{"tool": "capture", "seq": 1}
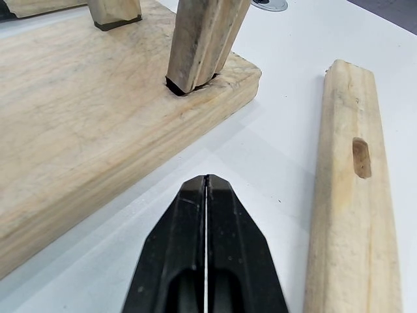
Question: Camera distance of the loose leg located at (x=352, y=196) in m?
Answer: 0.107 meters

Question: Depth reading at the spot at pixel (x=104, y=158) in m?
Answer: 0.099 meters

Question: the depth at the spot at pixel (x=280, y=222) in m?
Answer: 0.114 meters

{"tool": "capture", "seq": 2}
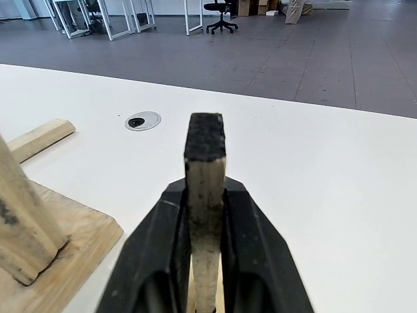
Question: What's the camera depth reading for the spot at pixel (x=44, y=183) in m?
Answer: 0.236 meters

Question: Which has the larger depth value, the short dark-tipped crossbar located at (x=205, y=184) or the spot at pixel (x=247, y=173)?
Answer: the spot at pixel (x=247, y=173)

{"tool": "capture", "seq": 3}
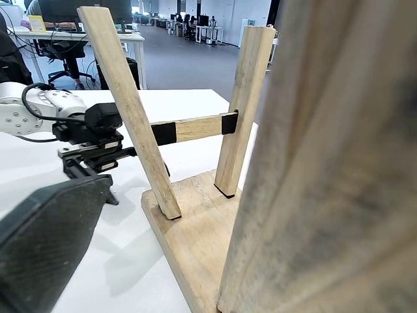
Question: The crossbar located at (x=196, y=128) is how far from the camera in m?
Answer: 0.230 meters

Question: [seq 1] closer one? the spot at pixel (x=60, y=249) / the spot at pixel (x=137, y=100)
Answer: the spot at pixel (x=60, y=249)

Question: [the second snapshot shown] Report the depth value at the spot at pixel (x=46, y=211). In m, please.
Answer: 0.134 meters

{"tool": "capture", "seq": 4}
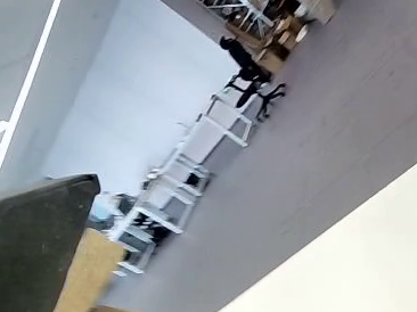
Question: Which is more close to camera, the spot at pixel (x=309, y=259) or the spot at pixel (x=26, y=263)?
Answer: the spot at pixel (x=26, y=263)

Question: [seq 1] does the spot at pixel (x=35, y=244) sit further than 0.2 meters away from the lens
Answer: no

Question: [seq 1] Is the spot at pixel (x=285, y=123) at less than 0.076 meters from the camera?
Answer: no

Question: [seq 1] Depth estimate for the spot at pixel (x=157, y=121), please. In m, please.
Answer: 0.115 meters

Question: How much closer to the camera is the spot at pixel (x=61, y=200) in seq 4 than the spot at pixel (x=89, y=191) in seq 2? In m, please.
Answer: 0.136 meters

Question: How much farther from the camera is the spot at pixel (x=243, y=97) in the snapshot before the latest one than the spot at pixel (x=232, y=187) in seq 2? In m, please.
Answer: 0.160 meters

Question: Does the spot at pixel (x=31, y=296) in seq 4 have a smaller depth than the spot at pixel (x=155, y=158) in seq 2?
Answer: yes

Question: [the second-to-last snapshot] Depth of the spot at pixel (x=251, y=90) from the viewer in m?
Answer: 0.228 meters

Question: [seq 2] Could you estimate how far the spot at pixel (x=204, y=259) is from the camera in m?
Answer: 0.085 meters

